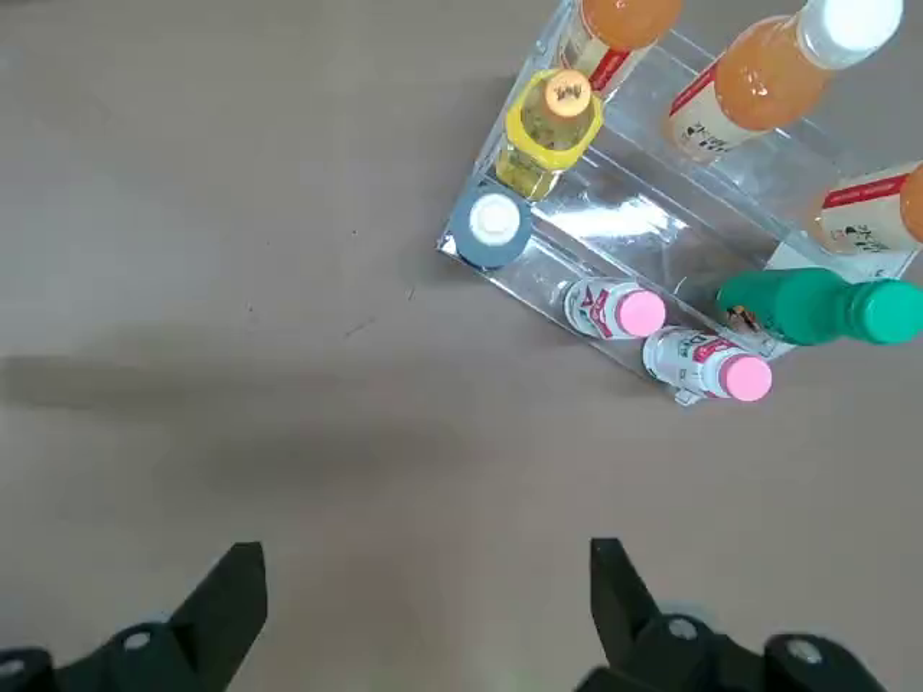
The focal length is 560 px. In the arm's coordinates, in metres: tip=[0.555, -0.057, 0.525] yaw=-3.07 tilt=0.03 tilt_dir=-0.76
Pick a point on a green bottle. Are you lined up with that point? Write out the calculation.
Green bottle: at (805, 306)
Spot straight below the gripper: (465, 352)
Error right in the picture ≈ 0.271 m
Error up in the picture ≈ 0.058 m
Picture right, in the arm's axes = (cos(yaw), sin(yaw)) = (cos(-3.07), sin(-3.07)) = (-0.997, -0.072)
Picture up, in the arm's axes = (-sin(yaw), cos(yaw)) = (0.072, -0.997)
Move = error right × picture right + error up × picture up = 0.271 × (-0.997, -0.072) + 0.058 × (0.072, -0.997) = (-0.266, -0.077) m
Goal = tip + move = (0.555, -0.057) + (-0.266, -0.077) = (0.289, -0.134) m
Length of the move = √((-0.266)² + (-0.077)²) = 0.277 m
Lined up (within 0.02 m)? 0.277 ≥ 0.02, so no
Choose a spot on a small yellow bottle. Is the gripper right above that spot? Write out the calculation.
Small yellow bottle: at (555, 116)
Spot straight below the gripper: (465, 352)
Error right in the picture ≈ 0.063 m
Error up in the picture ≈ 0.179 m
Picture right, in the arm's axes = (cos(yaw), sin(yaw)) = (cos(-3.07), sin(-3.07)) = (-0.997, -0.072)
Picture up, in the arm's axes = (-sin(yaw), cos(yaw)) = (0.072, -0.997)
Move = error right × picture right + error up × picture up = 0.063 × (-0.997, -0.072) + 0.179 × (0.072, -0.997) = (-0.050, -0.183) m
Goal = tip + move = (0.555, -0.057) + (-0.050, -0.183) = (0.505, -0.240) m
Length of the move = √((-0.050)² + (-0.183)²) = 0.190 m
Lined up (within 0.02 m)? 0.190 ≥ 0.02, so no
